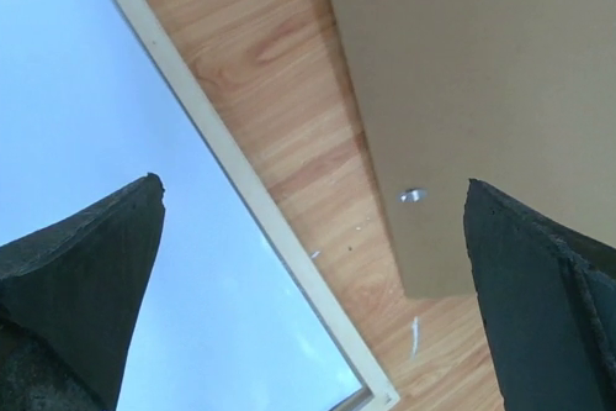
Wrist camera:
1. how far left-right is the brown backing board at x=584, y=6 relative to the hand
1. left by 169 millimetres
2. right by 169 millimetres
2.
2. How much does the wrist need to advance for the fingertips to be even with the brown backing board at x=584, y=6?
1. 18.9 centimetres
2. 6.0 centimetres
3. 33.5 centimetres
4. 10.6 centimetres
1.
